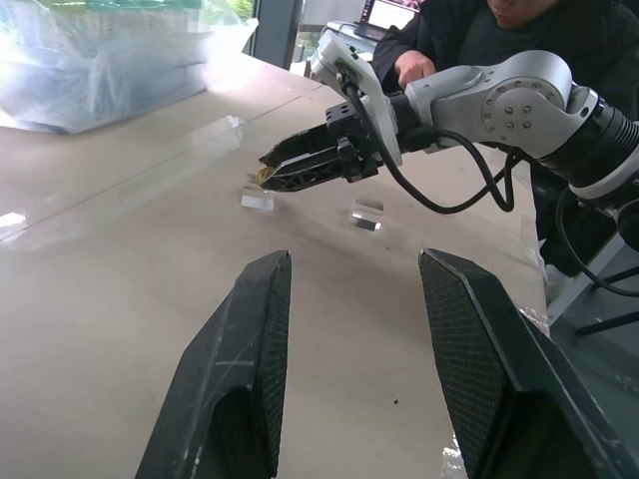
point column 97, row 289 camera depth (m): 0.231
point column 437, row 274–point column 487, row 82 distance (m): 0.221
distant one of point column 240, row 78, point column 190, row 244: point column 240, row 78
